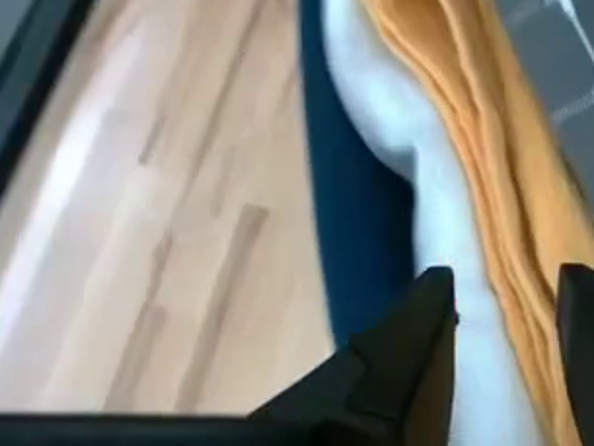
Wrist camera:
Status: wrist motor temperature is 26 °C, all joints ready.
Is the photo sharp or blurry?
The photo is rather blurry, with soft edges and little fine detail.

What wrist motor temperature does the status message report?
The status message reports a wrist motor temperature of 26 °C.

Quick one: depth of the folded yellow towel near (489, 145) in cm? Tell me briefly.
The camera sees the folded yellow towel near (489, 145) at a depth of 20.1 centimeters.

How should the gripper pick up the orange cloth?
Pinch a fold gently and lift slowly.

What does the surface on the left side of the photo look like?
It looks like light wood with darker brown streaks.

